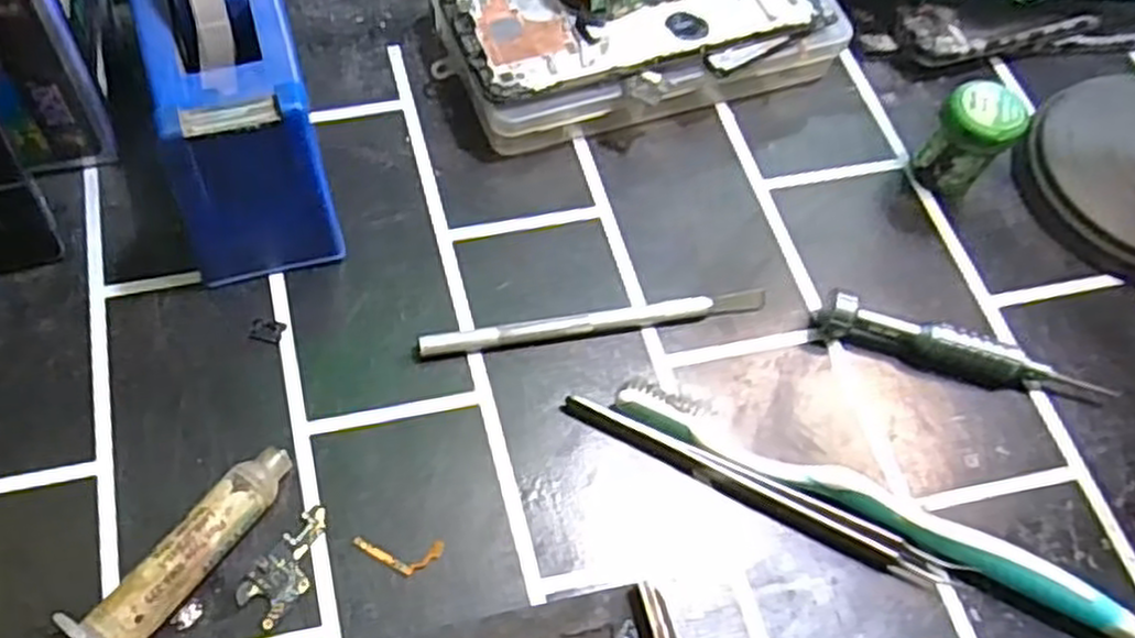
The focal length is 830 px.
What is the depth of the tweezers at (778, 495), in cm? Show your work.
Edges: (564, 400), (948, 580)
True size across the line of sight ≈ 15.2 cm
Apparent size = √((948 − 564)² + (580 − 400)²) = 424 px
Depth = focal length × true size ÷ apparent size = 830 × 15.2 ÷ 424 = 29.8 cm
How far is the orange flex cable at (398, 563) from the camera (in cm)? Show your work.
Edges: (351, 542), (444, 547)
True size across the line of sight ≈ 3.2 cm
Apparent size = √((444 − 351)² + (547 − 542)²) = 93 px
Depth = focal length × true size ÷ apparent size = 830 × 3.2 ÷ 93 = 28.6 cm
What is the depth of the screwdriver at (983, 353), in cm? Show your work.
Edges: (819, 309), (1102, 403)
True size across the line of sight ≈ 11.5 cm
Apparent size = √((1102 − 819)² + (403 − 309)²) = 298 px
Depth = focal length × true size ÷ apparent size = 830 × 11.5 ÷ 298 = 32.0 cm
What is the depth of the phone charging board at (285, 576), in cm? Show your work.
Edges: (325, 508), (238, 606)
True size across the line of sight ≈ 4.5 cm
Apparent size = √((325 − 238)² + (606 − 508)²) = 131 px
Depth = focal length × true size ÷ apparent size = 830 × 4.5 ÷ 131 = 28.5 cm
